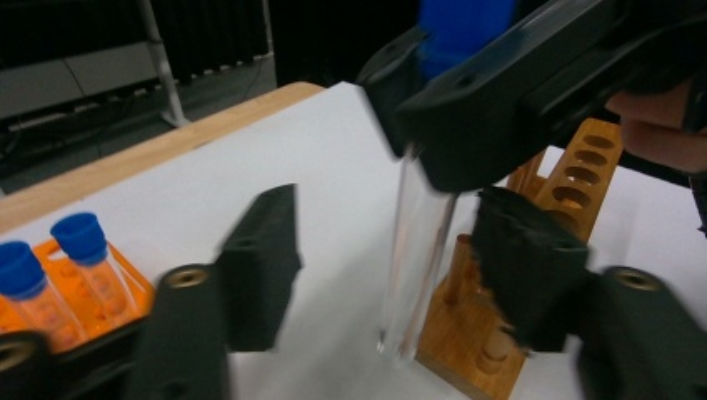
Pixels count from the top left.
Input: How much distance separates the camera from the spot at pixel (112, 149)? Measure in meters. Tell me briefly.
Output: The spot at pixel (112, 149) appears at a camera distance of 1.594 m.
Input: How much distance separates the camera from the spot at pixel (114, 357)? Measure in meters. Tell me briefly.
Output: The spot at pixel (114, 357) appears at a camera distance of 0.063 m.
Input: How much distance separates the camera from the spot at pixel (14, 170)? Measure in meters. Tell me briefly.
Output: The spot at pixel (14, 170) appears at a camera distance of 1.444 m.
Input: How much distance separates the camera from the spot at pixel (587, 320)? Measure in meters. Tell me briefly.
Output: The spot at pixel (587, 320) appears at a camera distance of 0.070 m.
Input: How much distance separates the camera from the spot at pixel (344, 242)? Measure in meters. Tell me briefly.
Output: The spot at pixel (344, 242) appears at a camera distance of 0.309 m.
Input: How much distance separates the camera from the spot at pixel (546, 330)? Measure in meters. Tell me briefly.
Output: The spot at pixel (546, 330) appears at a camera distance of 0.076 m.
